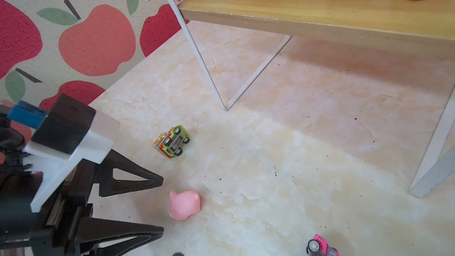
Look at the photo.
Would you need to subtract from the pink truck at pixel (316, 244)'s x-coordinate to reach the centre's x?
yes

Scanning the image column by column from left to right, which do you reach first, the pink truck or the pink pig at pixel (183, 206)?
the pink pig

